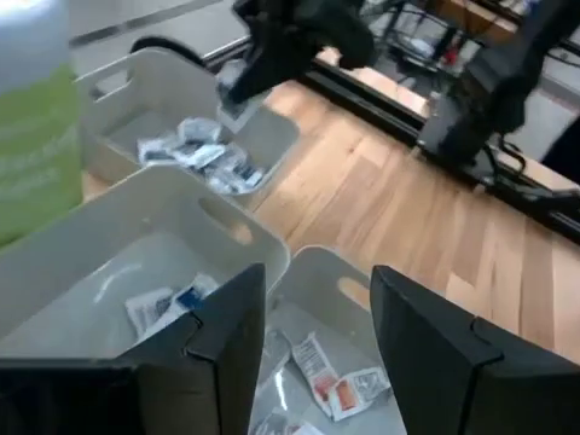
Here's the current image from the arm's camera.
In the actual world, the surface at (351,293) is how far from the surface at (90,105)? Reply in plain English. Answer: Somewhere around 305 millimetres.
I'd like to know the distance between the surface at (537,315) and the surface at (180,224). Reply in plain English. Answer: It's about 413 millimetres.
What's the z-distance of the surface at (537,315) from the camera? Reply in plain English. Answer: 453 millimetres, roughly.
For this image, determine the depth of the surface at (351,293). Reply in plain English. Answer: Close to 360 millimetres.
is the surface at (226,56) behind the surface at (172,24) depth-wise
Reply YES or NO. Answer: NO
does the surface at (180,224) exceed 700 millimetres in distance from the camera
Reply YES or NO. Answer: NO
Estimate the real-world distance between the surface at (196,79) and the surface at (172,24). Reply in plain English. Answer: I get 2278 millimetres.
